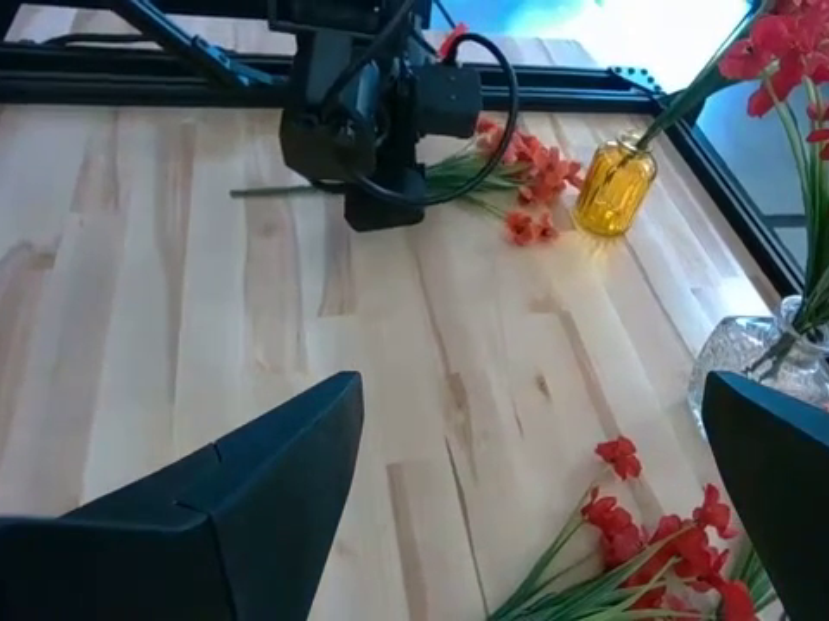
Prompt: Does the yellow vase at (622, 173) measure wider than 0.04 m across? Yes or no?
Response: Yes.

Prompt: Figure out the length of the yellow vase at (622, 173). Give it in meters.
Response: 0.100 m or so.

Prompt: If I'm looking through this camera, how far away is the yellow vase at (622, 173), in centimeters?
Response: About 51.5 cm.

